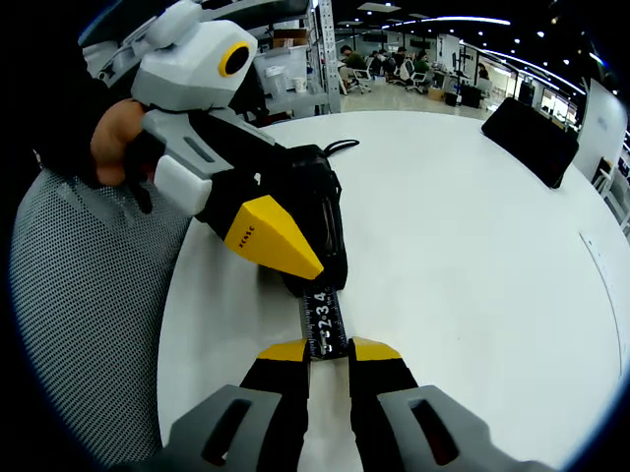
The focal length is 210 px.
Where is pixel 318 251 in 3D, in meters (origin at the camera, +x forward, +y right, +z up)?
(0.122, -0.003, -0.006)

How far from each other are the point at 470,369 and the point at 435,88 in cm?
493.5

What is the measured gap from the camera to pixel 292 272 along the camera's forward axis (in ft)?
0.345

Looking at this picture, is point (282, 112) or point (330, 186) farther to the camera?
point (282, 112)

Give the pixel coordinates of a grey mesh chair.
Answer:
(90, 325)

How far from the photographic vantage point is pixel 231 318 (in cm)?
14.4

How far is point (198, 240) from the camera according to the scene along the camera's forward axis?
204 mm

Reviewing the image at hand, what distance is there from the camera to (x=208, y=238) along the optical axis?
0.668 feet

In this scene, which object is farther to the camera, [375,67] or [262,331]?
[375,67]

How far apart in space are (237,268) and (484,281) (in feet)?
0.714

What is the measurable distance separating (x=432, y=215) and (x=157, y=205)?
311 millimetres

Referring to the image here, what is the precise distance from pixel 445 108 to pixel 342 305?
414.5 centimetres

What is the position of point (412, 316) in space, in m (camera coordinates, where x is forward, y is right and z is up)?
(0.132, 0.063, -0.053)

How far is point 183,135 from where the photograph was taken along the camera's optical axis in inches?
3.35

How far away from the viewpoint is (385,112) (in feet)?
1.363

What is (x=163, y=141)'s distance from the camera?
73mm

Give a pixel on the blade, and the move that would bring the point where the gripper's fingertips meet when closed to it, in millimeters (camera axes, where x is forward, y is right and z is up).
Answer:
[324,323], offset (-8, -3, 14)

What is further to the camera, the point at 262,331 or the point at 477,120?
the point at 477,120

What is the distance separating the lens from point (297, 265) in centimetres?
10.3

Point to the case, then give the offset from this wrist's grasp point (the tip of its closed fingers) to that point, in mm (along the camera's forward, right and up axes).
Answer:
[317,210], offset (-11, -7, 79)
